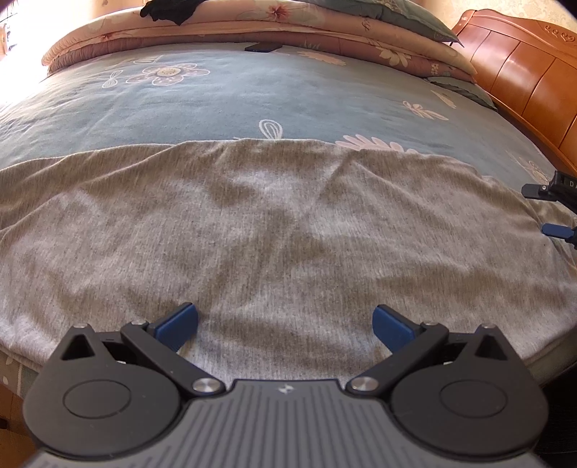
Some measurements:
1. ok so the spot at pixel 450,342 and the floral bedsheet at 234,97, which one is further away from the camera in this shot
floral bedsheet at 234,97
2. ok so the spot at pixel 456,126 and the garment at 281,230, which one is further away from the camera in this shot
spot at pixel 456,126
3. ok so the spot at pixel 343,47 and the spot at pixel 313,302, which one is further away from the camera in this shot
spot at pixel 343,47
